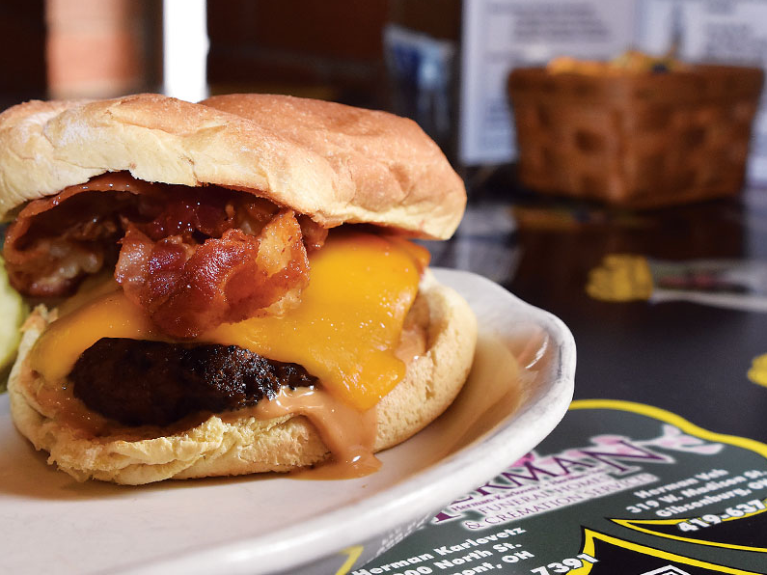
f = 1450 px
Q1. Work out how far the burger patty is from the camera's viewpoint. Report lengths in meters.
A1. around 0.343 m

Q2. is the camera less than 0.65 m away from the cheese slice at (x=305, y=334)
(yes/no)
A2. yes

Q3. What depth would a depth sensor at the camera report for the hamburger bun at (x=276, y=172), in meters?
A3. around 0.334 m

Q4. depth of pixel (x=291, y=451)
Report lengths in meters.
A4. around 0.343 m

